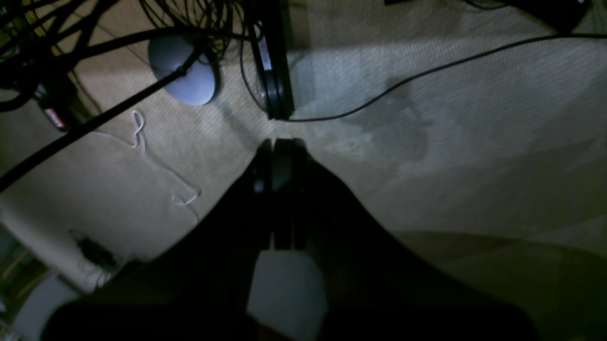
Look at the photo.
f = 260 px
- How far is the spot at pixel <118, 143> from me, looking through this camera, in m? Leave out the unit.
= 1.050
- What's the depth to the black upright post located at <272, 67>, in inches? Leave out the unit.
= 23.8
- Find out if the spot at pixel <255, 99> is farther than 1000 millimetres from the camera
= Nope
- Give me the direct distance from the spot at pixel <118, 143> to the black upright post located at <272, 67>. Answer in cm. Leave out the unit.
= 82.3
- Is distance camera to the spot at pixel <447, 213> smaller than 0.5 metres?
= Nope
